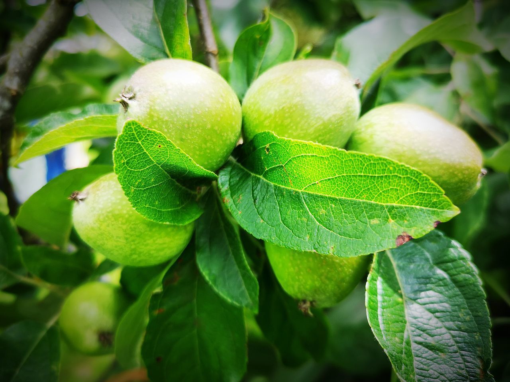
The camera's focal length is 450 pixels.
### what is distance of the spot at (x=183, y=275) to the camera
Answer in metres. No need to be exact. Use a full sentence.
Measured from the camera, the spot at (x=183, y=275) is 0.19 m away.

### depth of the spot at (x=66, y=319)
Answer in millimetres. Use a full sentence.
Relative to the camera, the spot at (x=66, y=319) sits at a depth of 213 mm.

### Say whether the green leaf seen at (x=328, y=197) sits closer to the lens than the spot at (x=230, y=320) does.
yes

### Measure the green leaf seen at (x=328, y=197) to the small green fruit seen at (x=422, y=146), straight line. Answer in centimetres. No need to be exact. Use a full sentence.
The vector from the green leaf seen at (x=328, y=197) to the small green fruit seen at (x=422, y=146) has a length of 5 cm.

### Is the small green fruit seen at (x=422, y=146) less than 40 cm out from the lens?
yes

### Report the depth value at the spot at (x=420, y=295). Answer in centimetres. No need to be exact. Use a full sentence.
The distance between the lens and the spot at (x=420, y=295) is 16 cm.

